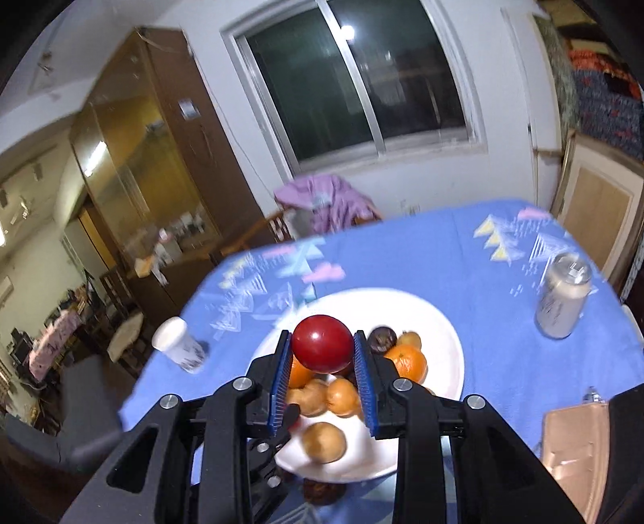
Give the range difference of the spot at (377, 400) relative to the spot at (215, 463). In centimeters, please. Reply in plain English.

2.8 centimetres, approximately.

distance camera the spot at (131, 336)
In centimeters, please. Reply in plain English.

Roughly 133.7 centimetres.

Estimate depth: the spot at (302, 71). In centimeters, please. Reply in plain English.

105.6 centimetres or so.

Estimate the distance from the camera to the spot at (511, 129). In centimeters, please. Reply in plain English.

Close to 83.0 centimetres.

Is the distance from the camera to the spot at (403, 337) greater than the distance to the spot at (143, 265)? True or false?

False

